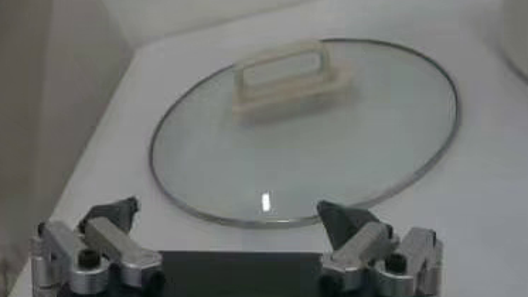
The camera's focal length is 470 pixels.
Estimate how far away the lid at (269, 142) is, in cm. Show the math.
Real size ≈ 26.8 cm
Endpoints: (155, 176), (455, 88)
Size in the image = sqrt((455 - 155)^2 + (176 - 88)^2) = 313 px
Depth = focal length * real size / size in the image = 470 * 26.8 / 313 = 40.2 cm
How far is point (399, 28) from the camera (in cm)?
51.3
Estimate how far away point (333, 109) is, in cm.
41.9
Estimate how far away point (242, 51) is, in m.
0.587
